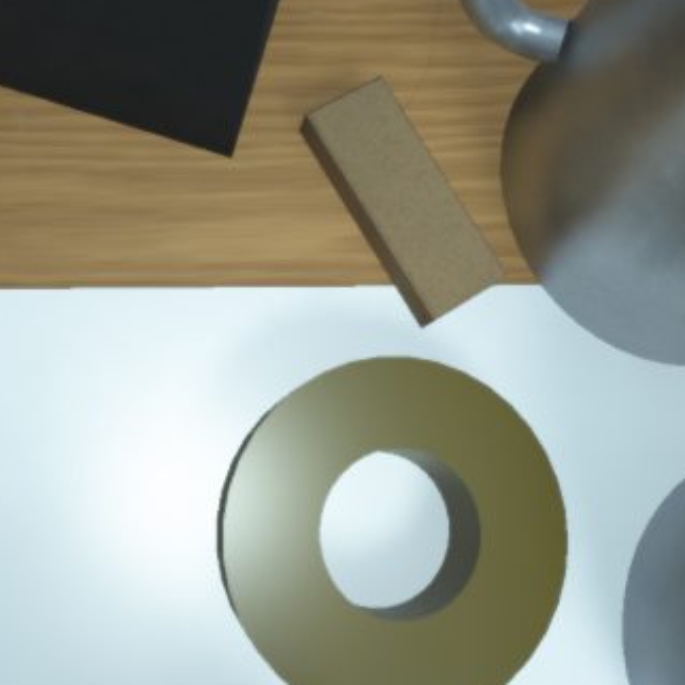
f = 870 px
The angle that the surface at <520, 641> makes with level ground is 0°.
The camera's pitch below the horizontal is 75°.
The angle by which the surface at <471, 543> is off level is 89°.
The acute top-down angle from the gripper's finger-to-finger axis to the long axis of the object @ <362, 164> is 56°.
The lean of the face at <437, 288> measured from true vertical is 90°.
